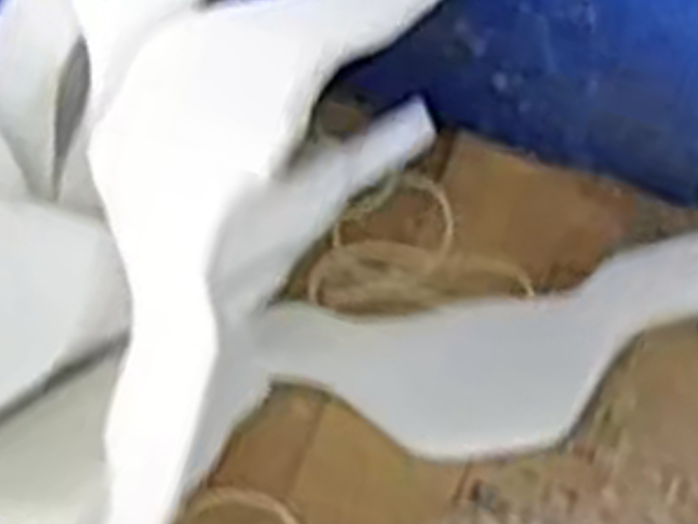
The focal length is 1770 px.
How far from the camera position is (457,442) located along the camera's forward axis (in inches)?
24.06

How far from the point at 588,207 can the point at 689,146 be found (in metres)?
0.048

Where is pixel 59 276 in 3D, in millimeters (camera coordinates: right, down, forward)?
(-90, 4, 548)

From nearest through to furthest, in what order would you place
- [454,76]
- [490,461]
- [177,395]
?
[177,395] < [490,461] < [454,76]

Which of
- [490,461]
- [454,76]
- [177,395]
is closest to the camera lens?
[177,395]

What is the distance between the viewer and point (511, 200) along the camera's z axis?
68.0 cm

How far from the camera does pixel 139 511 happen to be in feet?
1.763

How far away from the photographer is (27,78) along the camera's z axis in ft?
1.889

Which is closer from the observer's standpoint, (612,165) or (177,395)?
(177,395)

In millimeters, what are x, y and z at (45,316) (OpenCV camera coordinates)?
(-94, 17, 546)

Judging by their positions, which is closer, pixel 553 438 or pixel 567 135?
pixel 553 438

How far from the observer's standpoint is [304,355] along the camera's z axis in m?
0.618

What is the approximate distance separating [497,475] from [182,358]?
127mm

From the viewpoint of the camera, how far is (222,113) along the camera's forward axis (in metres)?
0.555

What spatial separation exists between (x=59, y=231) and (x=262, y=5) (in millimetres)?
99

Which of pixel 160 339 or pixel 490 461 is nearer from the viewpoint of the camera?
pixel 160 339

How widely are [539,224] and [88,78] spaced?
0.641ft

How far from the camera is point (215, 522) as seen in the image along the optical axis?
595 millimetres

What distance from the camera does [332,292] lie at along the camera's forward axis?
64.5 centimetres

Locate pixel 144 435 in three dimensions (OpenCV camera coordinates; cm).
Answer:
(-6.2, 5.3, 54.0)

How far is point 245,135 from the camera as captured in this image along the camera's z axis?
0.552 m

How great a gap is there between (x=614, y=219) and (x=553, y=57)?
73 mm

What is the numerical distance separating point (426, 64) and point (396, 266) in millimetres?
80
